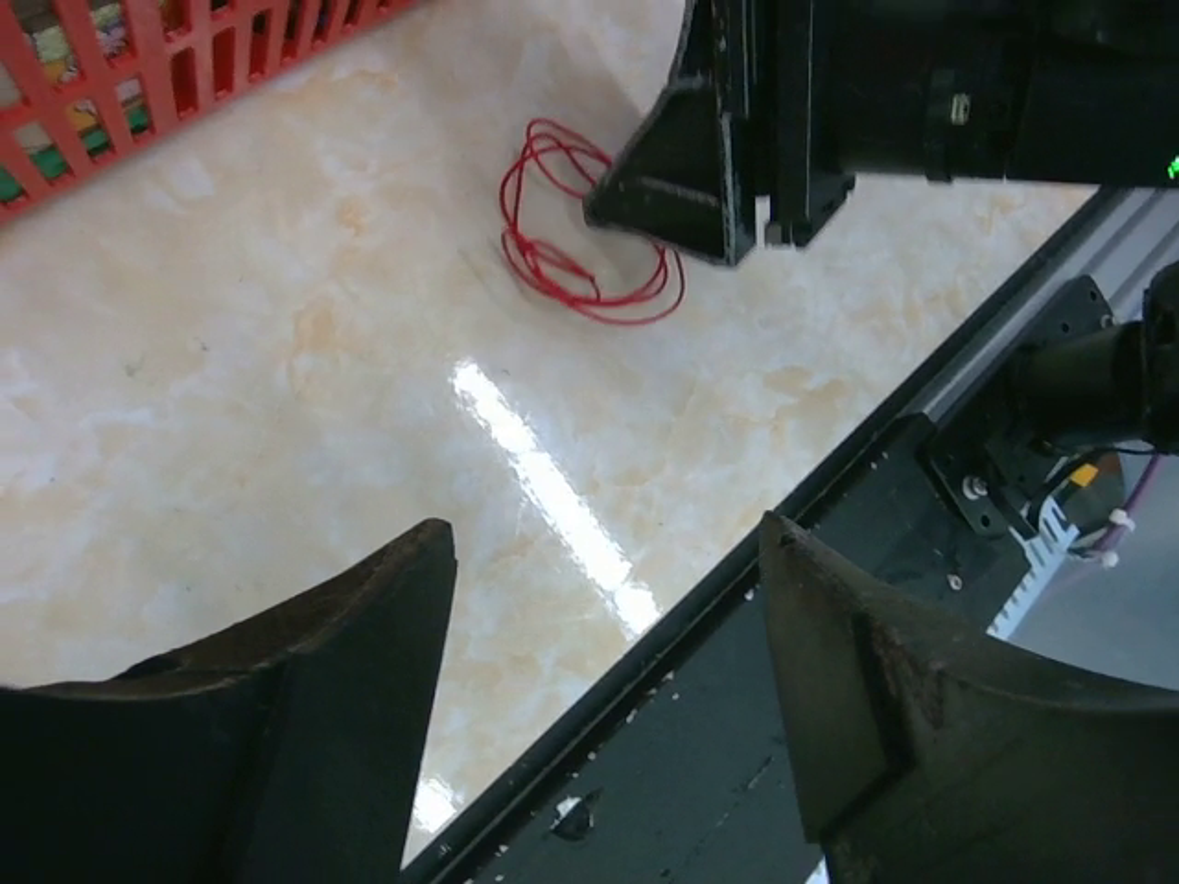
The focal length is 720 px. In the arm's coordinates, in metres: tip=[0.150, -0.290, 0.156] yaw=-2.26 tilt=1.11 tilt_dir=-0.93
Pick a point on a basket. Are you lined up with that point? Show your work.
Basket: pixel (100, 74)
Where the gripper would land if lowered straight down: (449, 555)
Error right in the image ≈ -0.115 m
Error up in the image ≈ 0.122 m
Image right, in the arm's axes = (cos(yaw), sin(yaw)) = (cos(-2.26), sin(-2.26)) = (-0.636, -0.772)
Image up, in the arm's axes = (-sin(yaw), cos(yaw)) = (0.772, -0.636)
Move = error right * image right + error up * image up = -0.115 * (-0.636, -0.772) + 0.122 * (0.772, -0.636) = (0.167, 0.011) m
New position = tip + move = (0.150, -0.290) + (0.167, 0.011) = (0.317, -0.279) m
Distance to move = sqrt(0.167^2 + 0.011^2) = 0.167 m
Lined up (within 0.02 m)? 0.167 >= 0.02, so no
